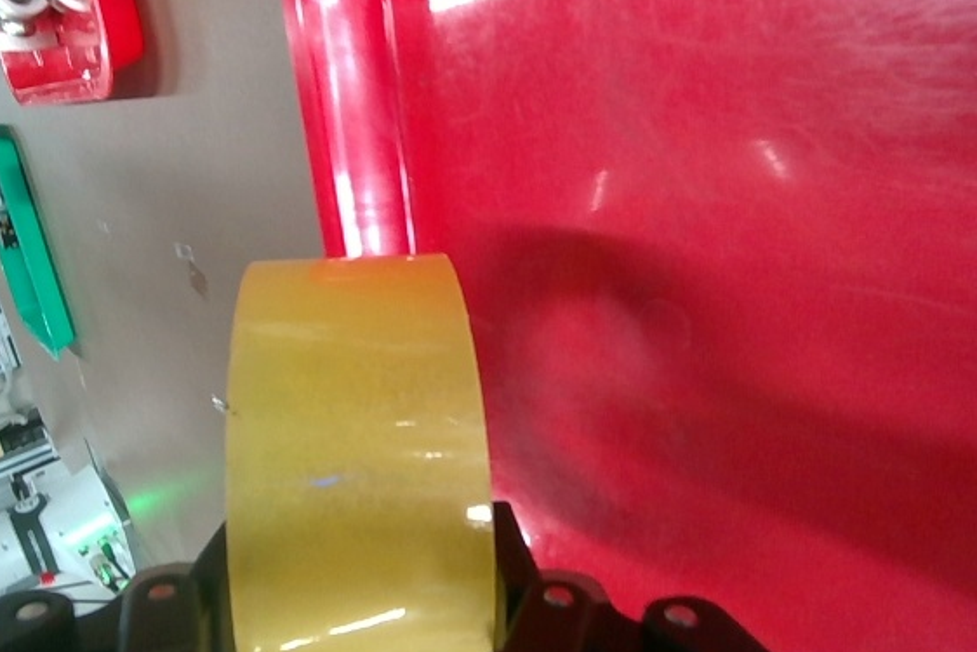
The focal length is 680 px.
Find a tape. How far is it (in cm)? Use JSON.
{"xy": [360, 534], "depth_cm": 11.8}
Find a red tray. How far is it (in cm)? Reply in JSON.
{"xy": [670, 103], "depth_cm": 17.0}
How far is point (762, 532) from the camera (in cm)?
18.9
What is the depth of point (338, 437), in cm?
12.2
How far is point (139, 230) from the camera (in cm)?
55.6
